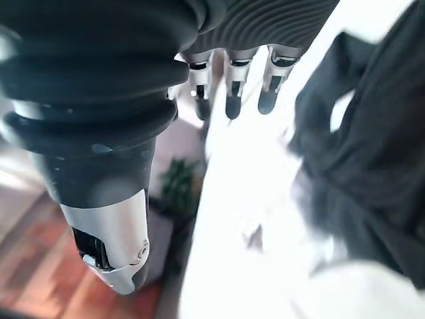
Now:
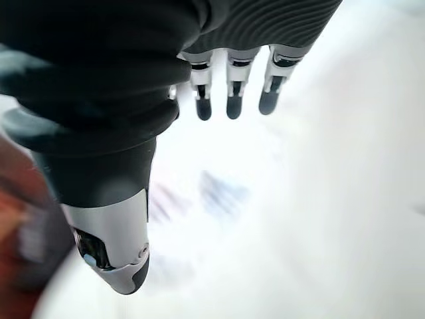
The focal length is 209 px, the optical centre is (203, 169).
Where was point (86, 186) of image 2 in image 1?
on the gripper
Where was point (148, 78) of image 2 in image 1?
on the gripper
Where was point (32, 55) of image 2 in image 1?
on the gripper
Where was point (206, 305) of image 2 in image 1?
out of view
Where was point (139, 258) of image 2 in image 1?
on the gripper
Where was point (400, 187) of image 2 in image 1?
out of view
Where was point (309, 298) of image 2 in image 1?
out of view
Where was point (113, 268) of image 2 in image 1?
on the gripper
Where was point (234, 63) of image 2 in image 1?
on the gripper
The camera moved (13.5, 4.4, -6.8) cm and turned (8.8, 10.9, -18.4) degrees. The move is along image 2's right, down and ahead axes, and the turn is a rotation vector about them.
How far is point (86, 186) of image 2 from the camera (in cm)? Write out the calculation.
In image 1: it moves with the camera, so can't triangulate
Depth by eye ~ 6.2 cm
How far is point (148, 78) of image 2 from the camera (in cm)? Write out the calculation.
In image 1: it moves with the camera, so can't triangulate
Depth by eye ~ 5.5 cm
